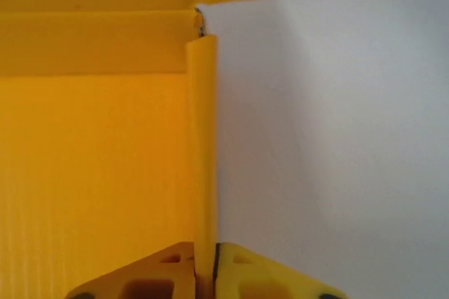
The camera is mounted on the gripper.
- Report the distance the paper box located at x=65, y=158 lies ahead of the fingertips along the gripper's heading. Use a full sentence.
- Along where the gripper points, the separation between its tips and the paper box located at x=65, y=158 is 3.6 cm.
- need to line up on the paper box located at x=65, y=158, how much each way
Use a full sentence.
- Depth aside, aligning with the paper box located at x=65, y=158 needs a move of 5.4 cm left and 1.5 cm up.
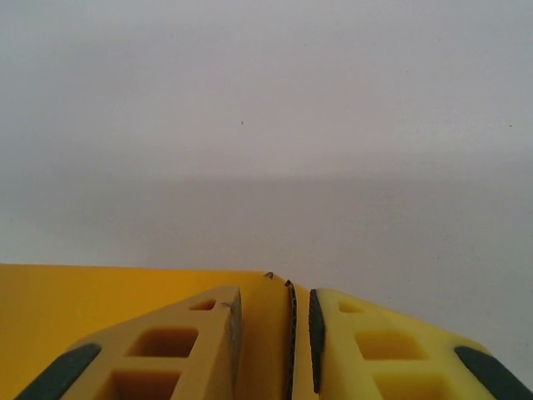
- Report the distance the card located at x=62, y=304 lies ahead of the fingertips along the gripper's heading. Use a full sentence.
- Along where the gripper points, the separation between its tips and the card located at x=62, y=304 is 2.9 cm.
